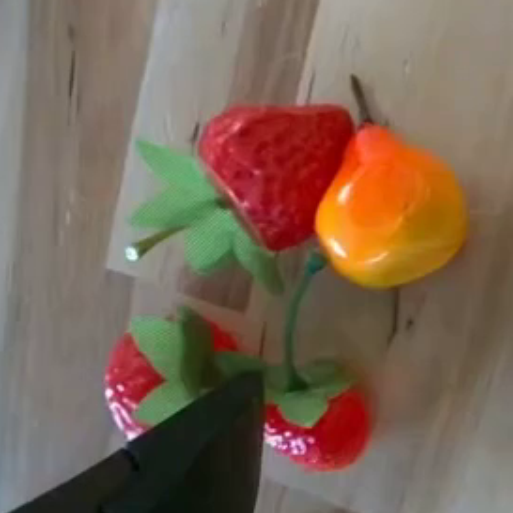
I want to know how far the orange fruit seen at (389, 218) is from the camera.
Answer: 11.3 cm
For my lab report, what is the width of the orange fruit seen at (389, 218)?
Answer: 2.8 cm
